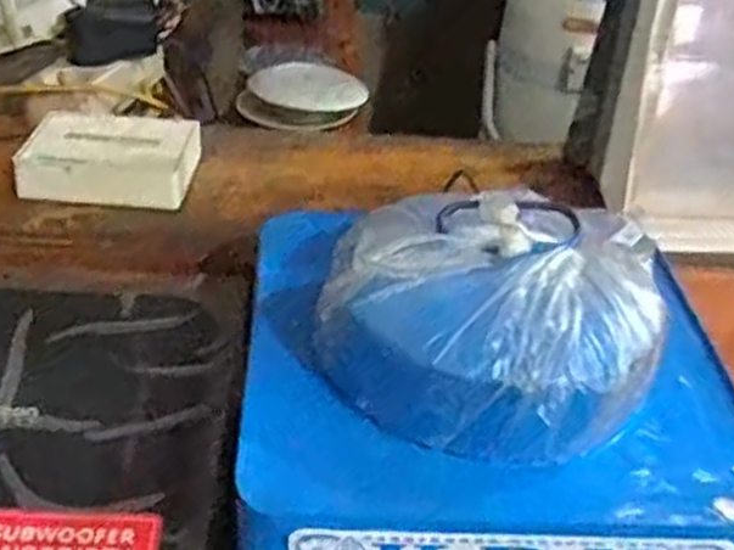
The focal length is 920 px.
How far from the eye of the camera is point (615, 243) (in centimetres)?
42.7

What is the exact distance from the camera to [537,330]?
0.383 m

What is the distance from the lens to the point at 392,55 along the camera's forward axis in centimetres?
253.9

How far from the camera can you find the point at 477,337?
386 mm

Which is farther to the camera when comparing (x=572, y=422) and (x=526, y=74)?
(x=526, y=74)

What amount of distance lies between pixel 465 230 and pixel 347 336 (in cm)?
7.3

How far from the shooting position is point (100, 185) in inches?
24.44

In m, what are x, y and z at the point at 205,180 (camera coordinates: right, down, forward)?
(-0.120, -0.070, 0.674)

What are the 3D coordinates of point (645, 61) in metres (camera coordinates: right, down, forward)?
(0.180, -0.138, 0.597)

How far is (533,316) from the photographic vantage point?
388mm

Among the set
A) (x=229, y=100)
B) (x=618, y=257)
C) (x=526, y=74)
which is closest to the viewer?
(x=618, y=257)

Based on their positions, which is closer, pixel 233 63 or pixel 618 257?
pixel 618 257

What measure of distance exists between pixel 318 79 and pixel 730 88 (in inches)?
37.62

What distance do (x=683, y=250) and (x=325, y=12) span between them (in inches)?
58.49

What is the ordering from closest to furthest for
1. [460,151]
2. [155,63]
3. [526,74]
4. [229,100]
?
[460,151], [155,63], [526,74], [229,100]

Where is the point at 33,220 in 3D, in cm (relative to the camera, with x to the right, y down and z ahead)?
(-22.3, -3.6, 60.7)

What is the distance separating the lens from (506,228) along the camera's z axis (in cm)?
42.1

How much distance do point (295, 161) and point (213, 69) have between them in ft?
2.577

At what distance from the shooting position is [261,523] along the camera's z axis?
37.6 cm

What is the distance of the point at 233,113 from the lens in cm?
148.2

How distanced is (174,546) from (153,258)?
0.744 feet

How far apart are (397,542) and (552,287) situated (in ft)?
0.413

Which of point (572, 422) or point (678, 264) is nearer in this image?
point (572, 422)
